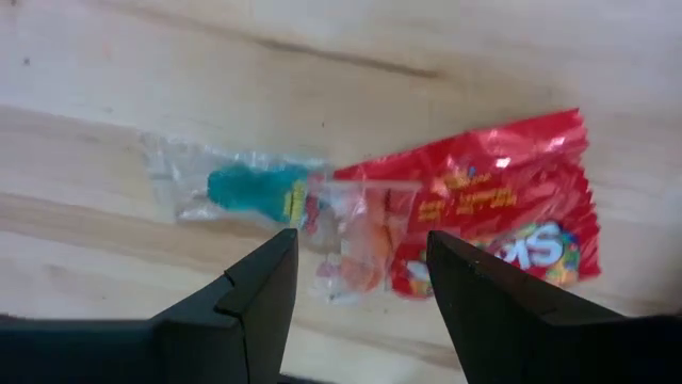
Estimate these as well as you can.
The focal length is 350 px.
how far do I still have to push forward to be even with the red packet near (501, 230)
Roughly 10 mm.
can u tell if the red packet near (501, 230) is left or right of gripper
Right.
